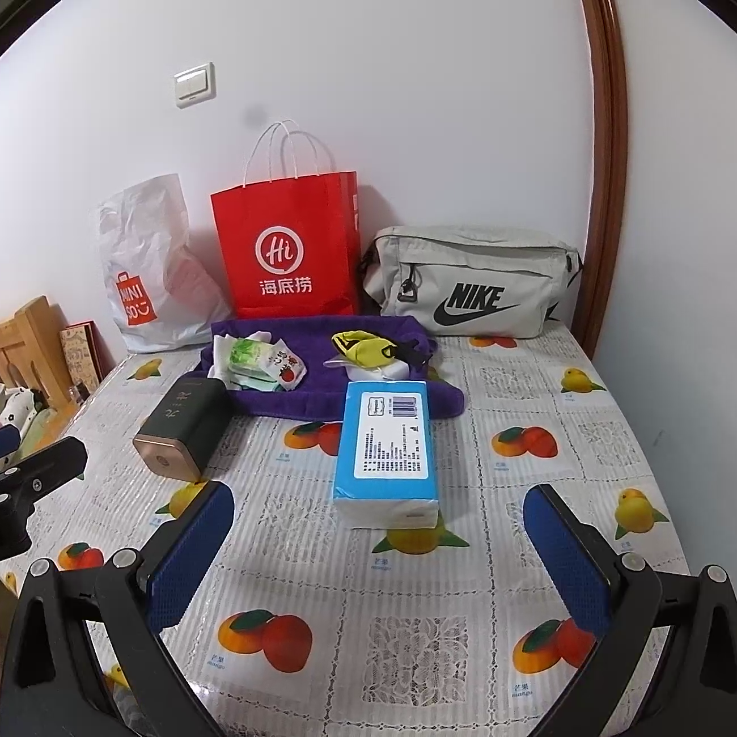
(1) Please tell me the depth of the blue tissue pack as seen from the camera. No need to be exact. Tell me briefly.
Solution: 284 mm or so.
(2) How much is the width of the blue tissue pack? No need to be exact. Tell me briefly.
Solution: I'd estimate 86 mm.
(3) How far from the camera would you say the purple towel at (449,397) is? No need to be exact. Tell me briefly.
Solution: Approximately 426 mm.
